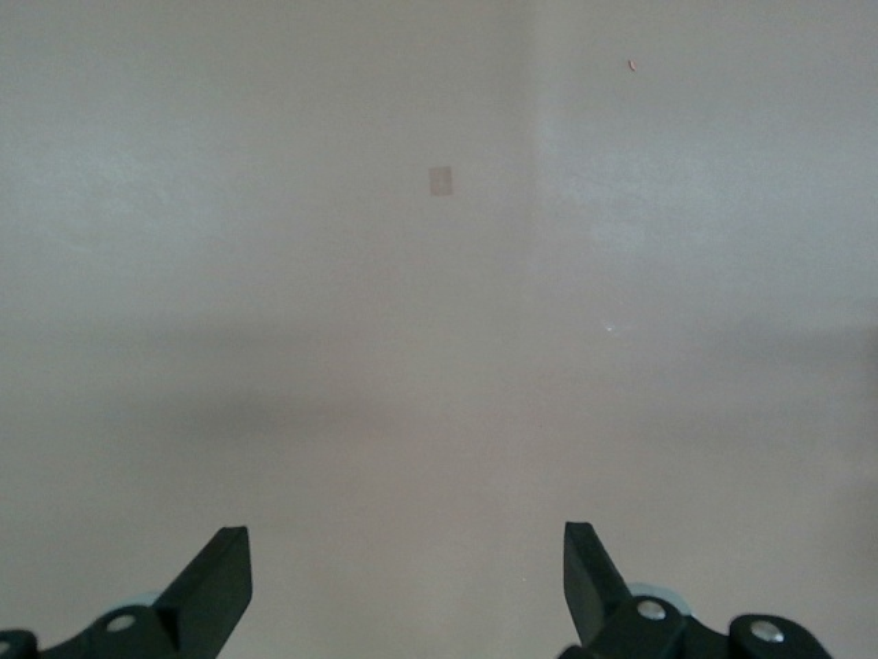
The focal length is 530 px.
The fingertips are 427mm off the floor.
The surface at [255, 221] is 0mm above the floor.
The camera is 580mm above the floor.
